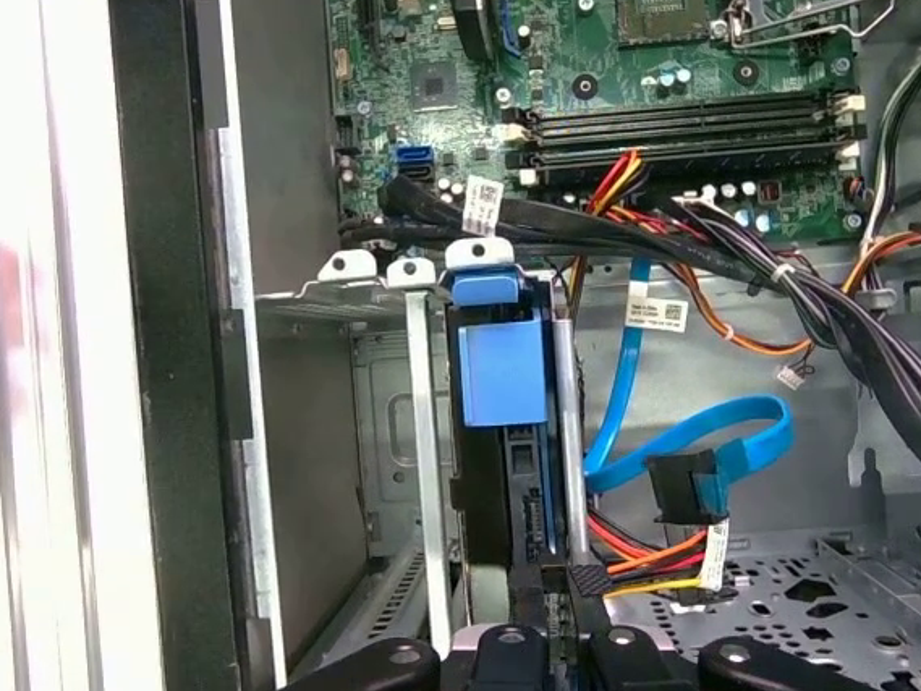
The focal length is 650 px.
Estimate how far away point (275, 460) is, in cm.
21.0
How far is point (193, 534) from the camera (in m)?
0.151
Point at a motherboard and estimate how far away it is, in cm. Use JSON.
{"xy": [515, 70], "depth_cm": 30.3}
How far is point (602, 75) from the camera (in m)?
0.301
